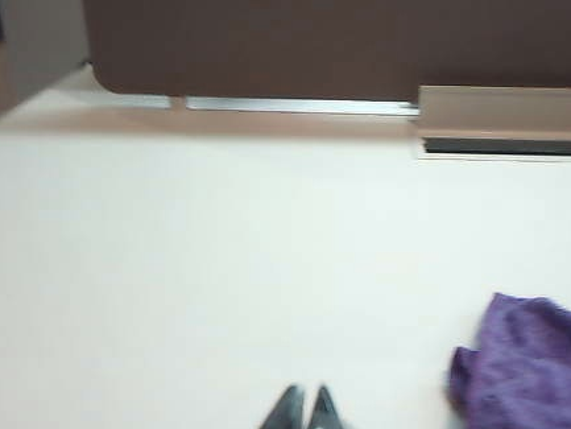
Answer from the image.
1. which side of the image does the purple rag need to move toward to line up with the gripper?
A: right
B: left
B
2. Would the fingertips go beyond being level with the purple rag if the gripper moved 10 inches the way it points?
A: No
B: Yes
B
